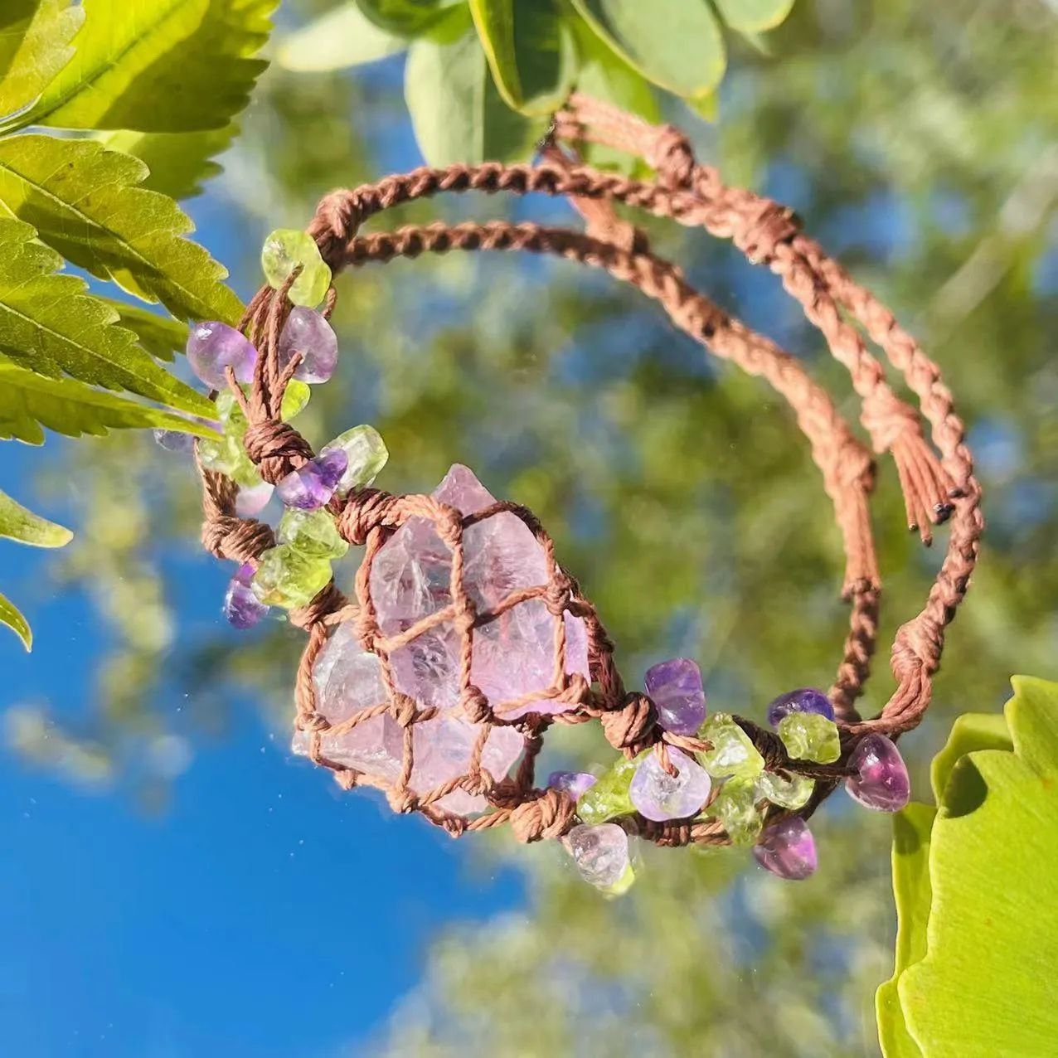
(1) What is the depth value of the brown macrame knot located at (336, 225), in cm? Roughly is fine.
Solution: 16 cm.
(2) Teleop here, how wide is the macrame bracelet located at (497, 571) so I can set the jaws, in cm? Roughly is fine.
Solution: 7 cm.
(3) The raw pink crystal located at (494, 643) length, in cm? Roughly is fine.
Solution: 3 cm.
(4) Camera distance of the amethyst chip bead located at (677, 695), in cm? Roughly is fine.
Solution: 13 cm.
